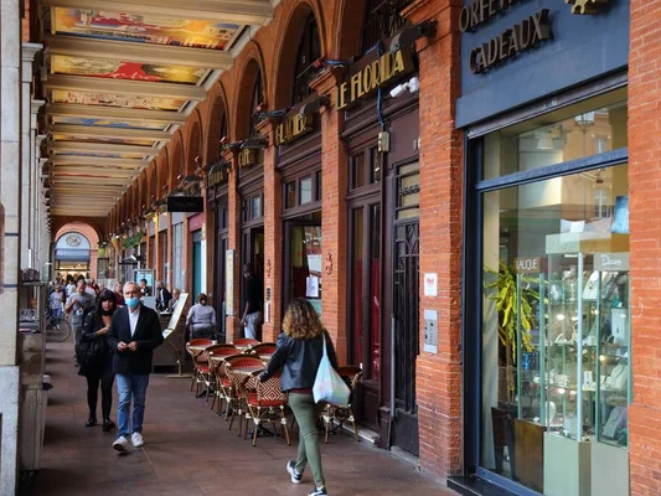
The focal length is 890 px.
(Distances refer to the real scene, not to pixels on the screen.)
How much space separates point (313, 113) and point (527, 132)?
5021 millimetres

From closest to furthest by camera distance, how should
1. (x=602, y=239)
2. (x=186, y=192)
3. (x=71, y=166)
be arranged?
(x=602, y=239)
(x=186, y=192)
(x=71, y=166)

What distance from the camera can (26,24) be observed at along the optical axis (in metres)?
11.8

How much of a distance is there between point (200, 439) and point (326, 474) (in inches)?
84.9

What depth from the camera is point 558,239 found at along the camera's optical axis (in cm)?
661

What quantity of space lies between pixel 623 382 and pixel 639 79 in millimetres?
1950

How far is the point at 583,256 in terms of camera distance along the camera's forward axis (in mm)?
6278

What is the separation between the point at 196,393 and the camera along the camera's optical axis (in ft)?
43.3

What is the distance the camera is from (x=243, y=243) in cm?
1676

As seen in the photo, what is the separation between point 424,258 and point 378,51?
242 centimetres

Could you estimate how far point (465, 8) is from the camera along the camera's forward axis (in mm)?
7473

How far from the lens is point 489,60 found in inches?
281

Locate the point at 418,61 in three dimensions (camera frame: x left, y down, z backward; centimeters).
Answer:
(-84, -177, -843)

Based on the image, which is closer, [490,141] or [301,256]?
[490,141]

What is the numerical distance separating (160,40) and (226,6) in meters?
3.21

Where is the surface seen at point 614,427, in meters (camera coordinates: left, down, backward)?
(-1.89, 1.19, -5.93)

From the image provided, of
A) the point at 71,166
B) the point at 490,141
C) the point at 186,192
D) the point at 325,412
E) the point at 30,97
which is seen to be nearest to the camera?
the point at 490,141

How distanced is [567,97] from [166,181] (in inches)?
905

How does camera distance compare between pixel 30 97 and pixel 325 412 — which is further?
pixel 30 97

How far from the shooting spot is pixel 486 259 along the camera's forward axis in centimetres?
764

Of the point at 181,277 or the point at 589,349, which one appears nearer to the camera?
the point at 589,349

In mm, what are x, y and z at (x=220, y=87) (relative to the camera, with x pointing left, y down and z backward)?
(2345, -3413, -18814)

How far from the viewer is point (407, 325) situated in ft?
29.5
